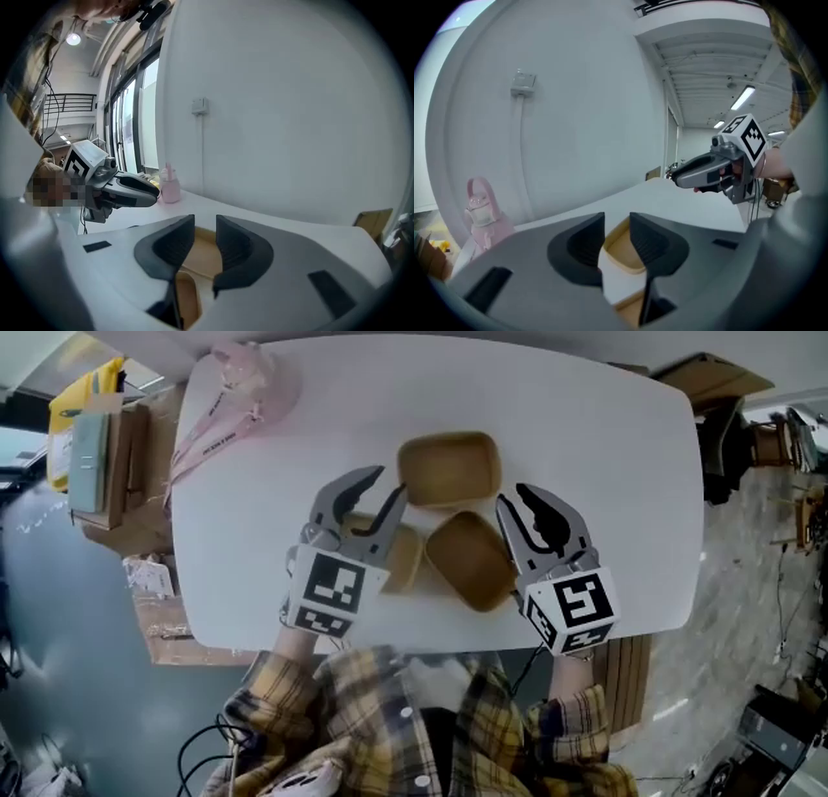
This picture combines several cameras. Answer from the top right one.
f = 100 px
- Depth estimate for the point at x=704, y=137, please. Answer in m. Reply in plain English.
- The point at x=704, y=137 appears at a camera distance of 3.962 m.
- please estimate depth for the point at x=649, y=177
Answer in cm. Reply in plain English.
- From the viewpoint of this photo, the point at x=649, y=177 is 123.3 cm away.
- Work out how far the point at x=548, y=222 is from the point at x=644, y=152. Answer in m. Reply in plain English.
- The estimated distance from the point at x=644, y=152 to the point at x=548, y=222 is 0.985 m.
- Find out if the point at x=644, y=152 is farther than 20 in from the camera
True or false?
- true
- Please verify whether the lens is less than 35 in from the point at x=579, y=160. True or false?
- true
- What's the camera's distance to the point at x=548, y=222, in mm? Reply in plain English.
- Along the camera's viewing axis, the point at x=548, y=222 is 269 mm out.
